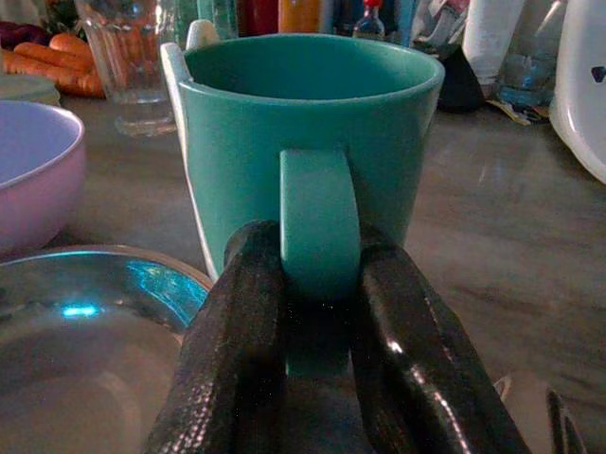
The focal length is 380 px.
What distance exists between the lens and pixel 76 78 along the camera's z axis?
1.473 feet

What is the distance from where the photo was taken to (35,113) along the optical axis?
0.767ft

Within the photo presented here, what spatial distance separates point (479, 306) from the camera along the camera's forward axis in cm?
19.2

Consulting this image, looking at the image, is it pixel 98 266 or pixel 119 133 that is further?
pixel 119 133

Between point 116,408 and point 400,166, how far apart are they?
5.12 inches

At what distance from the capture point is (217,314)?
0.061m

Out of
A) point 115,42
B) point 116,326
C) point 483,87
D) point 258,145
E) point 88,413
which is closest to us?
point 258,145

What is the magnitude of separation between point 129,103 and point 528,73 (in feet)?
1.488

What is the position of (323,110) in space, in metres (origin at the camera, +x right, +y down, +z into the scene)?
(0.005, -0.025, 0.086)

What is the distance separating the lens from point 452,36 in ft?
1.516

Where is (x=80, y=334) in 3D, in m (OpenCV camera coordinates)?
(-0.094, 0.048, 0.162)

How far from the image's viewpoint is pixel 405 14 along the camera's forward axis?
0.502 m

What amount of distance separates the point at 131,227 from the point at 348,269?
20.5 centimetres

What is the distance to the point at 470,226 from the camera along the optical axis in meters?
0.255

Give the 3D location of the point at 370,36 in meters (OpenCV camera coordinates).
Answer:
(0.088, -0.238, 0.495)

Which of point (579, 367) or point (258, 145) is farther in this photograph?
point (579, 367)

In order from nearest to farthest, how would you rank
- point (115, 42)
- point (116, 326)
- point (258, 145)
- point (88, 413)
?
point (258, 145) → point (88, 413) → point (116, 326) → point (115, 42)

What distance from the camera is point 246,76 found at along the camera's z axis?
0.510 feet

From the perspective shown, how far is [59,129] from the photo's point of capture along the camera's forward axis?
0.752ft

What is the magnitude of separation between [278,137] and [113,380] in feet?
0.400

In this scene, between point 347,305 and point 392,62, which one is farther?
point 392,62

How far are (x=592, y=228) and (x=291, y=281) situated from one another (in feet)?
0.892

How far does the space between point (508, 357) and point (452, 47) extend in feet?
1.240
